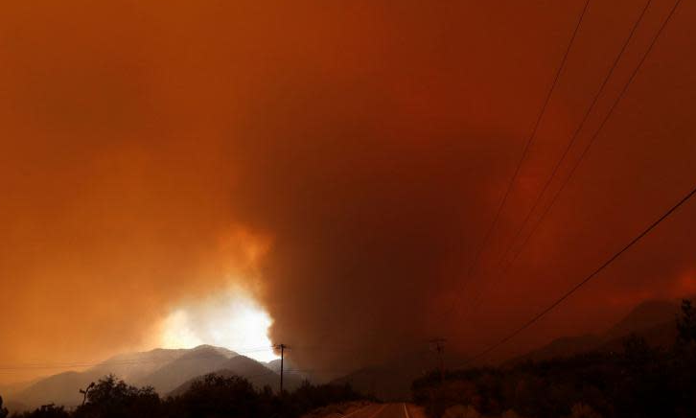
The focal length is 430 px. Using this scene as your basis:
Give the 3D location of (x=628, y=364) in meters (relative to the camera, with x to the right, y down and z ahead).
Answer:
(18.65, 10.54, 31.00)

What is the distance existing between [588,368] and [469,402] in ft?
51.2

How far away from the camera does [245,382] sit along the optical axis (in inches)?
1623

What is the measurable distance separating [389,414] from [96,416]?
37189mm

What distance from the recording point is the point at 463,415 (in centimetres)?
3252

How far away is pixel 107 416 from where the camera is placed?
30.4 metres

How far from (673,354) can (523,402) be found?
33.2ft

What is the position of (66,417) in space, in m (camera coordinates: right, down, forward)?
(-20.98, 15.53, 30.32)

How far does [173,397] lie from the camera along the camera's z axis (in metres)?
36.3

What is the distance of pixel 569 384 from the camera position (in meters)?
30.5

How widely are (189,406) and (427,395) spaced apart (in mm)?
53699

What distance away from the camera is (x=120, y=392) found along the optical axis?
2965 inches

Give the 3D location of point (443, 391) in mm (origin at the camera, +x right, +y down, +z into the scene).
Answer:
(11471, 22769, 55054)

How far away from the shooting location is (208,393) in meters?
33.7

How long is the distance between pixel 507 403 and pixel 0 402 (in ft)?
218

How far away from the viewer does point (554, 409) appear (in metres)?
25.2

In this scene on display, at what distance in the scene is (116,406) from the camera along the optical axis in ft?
109
